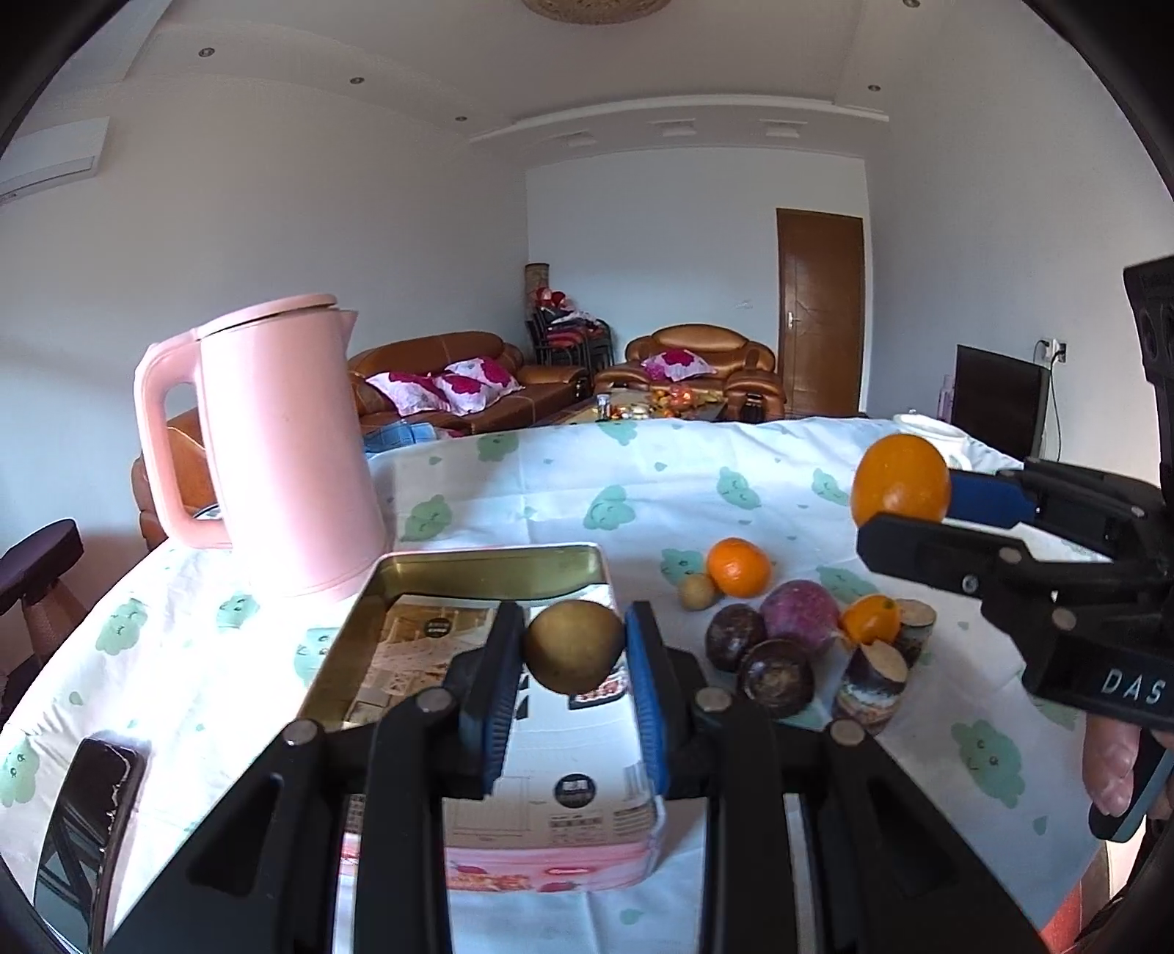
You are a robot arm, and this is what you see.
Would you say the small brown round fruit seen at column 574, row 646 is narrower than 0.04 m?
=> yes
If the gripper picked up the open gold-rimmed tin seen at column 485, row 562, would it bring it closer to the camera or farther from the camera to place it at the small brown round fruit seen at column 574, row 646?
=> closer
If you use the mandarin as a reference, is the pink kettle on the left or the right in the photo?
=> left
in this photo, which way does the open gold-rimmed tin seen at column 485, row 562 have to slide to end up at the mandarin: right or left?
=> right
